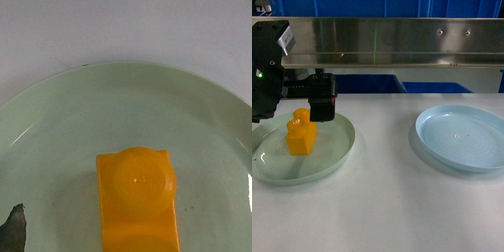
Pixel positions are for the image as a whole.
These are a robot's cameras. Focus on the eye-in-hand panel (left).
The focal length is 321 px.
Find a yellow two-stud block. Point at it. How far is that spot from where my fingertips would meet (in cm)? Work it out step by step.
Where the fingertips would meet: pixel (153, 234), depth: about 10.0 cm
Yellow two-stud block: pixel (141, 230), depth: about 10.4 cm
Forward = object depth - fingertip depth = 10.4 - 10.0 = 0.4 cm
Right of the fingertips: about -0.3 cm
Down from the fingertips: about -0.1 cm
Total distance = sqrt(forward^2 + right^2 + down^2) = sqrt(0.4^2 + (-0.3)^2 + (-0.1)^2) = 0.5 cm
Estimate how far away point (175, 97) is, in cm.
16.8
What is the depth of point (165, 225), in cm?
10.8
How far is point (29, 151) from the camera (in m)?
0.16
